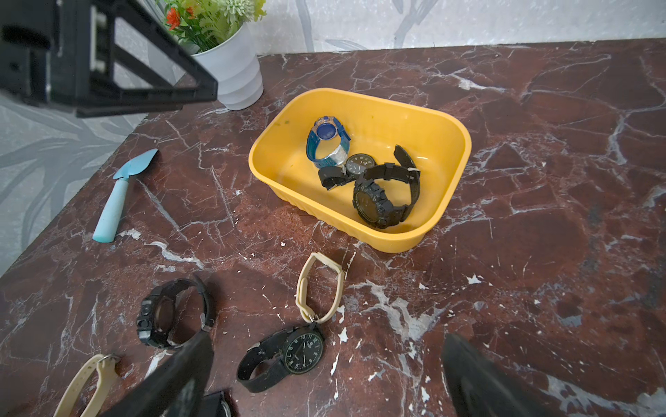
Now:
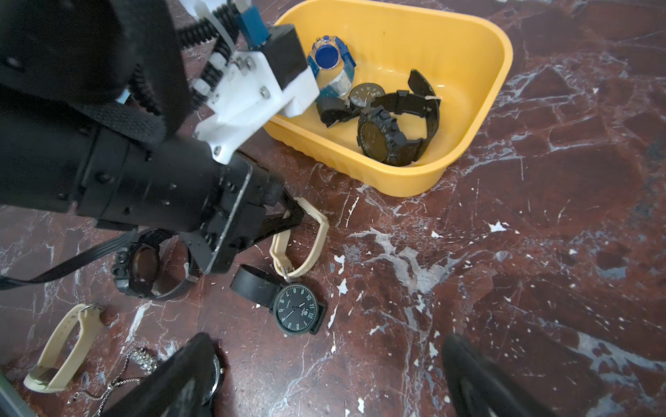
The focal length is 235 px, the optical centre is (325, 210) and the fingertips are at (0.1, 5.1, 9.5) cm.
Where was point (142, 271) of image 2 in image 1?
[161, 322]
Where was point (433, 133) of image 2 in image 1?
[416, 198]
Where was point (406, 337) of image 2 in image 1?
[401, 383]
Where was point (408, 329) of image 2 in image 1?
[402, 375]
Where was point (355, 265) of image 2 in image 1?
[354, 314]
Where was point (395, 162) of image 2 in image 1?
[385, 223]
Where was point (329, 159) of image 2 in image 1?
[328, 219]
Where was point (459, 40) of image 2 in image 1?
[430, 125]
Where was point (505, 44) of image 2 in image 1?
[465, 134]
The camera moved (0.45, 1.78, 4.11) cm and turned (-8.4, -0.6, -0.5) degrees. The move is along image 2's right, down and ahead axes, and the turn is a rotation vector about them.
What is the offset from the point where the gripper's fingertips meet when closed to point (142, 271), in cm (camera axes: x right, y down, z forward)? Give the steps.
In image 1: (161, 322)
Lens distortion: small
Corrected for the turn = (161, 322) rotated by (8.4, 0.6, 0.5) degrees = (173, 280)
Disparity in x = 173 - 142 = 31 px
Pixels from centre = 173 - 325 = -152 px
Depth = (focal length * move right - pixels from centre * move ahead) / disparity = (235 * 0.45 - (-152) * 4.11) / 31 = (105.75 - (-624.72)) / 31 = 730.47 / 31 = 23.6 cm
Right of the camera ~ -18.4 cm
Down from the camera ~ 5.7 cm
Offset = (right, down, depth) - fingertips = (-18.4, 5.7, 23.6) - (0.1, 5.1, 9.5) = (-18.5, 0.6, 14.1) cm
Is that point where the fingertips would close? no
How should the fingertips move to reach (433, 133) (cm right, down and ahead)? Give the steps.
In image 1: (416, 198)
Lens distortion: small, but non-square pixels can throw off triangulation
Depth ~ 21.9 cm
Right of the camera ~ 10.1 cm
Down from the camera ~ -6.7 cm
Offset = (right, down, depth) - fingertips = (10.1, -6.7, 21.9) - (0.1, 5.1, 9.5) = (10.0, -11.8, 12.4) cm
Is that point where the fingertips would close? no
